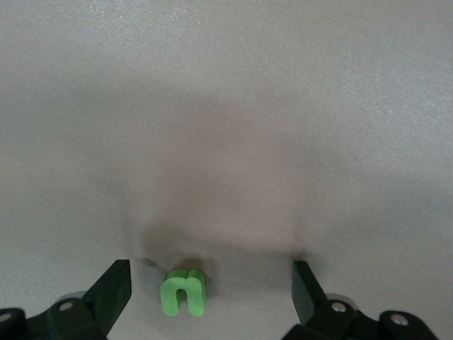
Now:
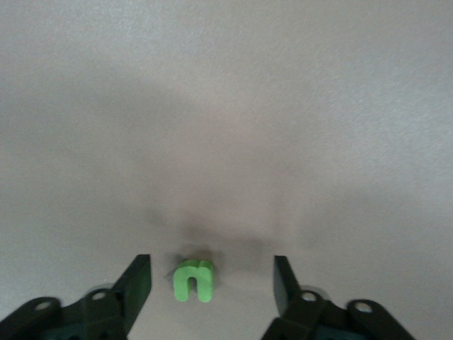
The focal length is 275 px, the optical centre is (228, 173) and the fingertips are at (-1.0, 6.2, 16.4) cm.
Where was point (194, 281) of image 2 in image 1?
[184, 293]
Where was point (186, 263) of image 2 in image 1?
[174, 274]
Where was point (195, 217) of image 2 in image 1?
[186, 223]
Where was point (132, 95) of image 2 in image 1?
[111, 90]
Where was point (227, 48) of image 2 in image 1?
[217, 27]
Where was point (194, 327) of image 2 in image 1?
out of view
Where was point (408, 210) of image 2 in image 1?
[438, 206]
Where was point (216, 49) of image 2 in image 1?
[204, 30]
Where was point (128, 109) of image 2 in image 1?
[108, 106]
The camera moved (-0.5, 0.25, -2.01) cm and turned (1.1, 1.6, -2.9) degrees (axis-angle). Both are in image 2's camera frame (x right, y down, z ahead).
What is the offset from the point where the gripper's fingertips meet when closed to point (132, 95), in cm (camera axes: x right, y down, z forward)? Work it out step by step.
Same point in image 1: (111, 90)
Lens distortion: small
Corrected for the turn = (111, 90) rotated by (-1.1, -1.6, 2.9) degrees = (107, 89)
Parallax in x = 107 − 132 = -25 px
Pixels from centre = 107 − 228 = -121 px
Depth = (focal length × move right − pixels from centre × move ahead) ÷ parallax = (275 × (-0.5) − (-121) × (-2.01)) ÷ (-25) = (-137.5 − 243.21) ÷ (-25) = -380.71 ÷ (-25) = 15.2 cm
Right of the camera = (x − centre x) × depth ÷ focal length = (132 − 228) × 15.2 ÷ 275 = -5.3 cm
Down from the camera = (y − centre y) × depth ÷ focal length = (95 − 173) × 15.2 ÷ 275 = -4.3 cm
From the fingertips = (right, down, depth) − fingertips = (-5.3, -4.3, 15.2) − (-1.0, 6.2, 16.4) = (-4.3, -10.5, -1.2) cm
Between the fingers? no
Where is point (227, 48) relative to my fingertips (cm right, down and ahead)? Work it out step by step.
Same point in image 1: (217, 27)
Lens distortion: small
Corrected for the turn = (217, 27) rotated by (-1.1, -1.6, 2.9) degrees = (217, 33)
Parallax in y = 33 − 48 = -15 px
Pixels from centre = 33 − 173 = -140 px
Depth = (focal length × move down − pixels from centre × move ahead) ÷ parallax = (275 × 0.25 − (-140) × (-2.01)) ÷ (-15) = (68.75 − 281.4) ÷ (-15) = -212.65 ÷ (-15) = 14.2 cm
Right of the camera = (x − centre x) × depth ÷ focal length = (227 − 228) × 14.2 ÷ 275 = -0.1 cm
Down from the camera = (y − centre y) × depth ÷ focal length = (48 − 173) × 14.2 ÷ 275 = -6.5 cm
From the fingertips = (right, down, depth) − fingertips = (-0.1, -6.5, 14.2) − (-1.0, 6.2, 16.4) = (0.9, -12.7, -2.2) cm
Between the fingers? no
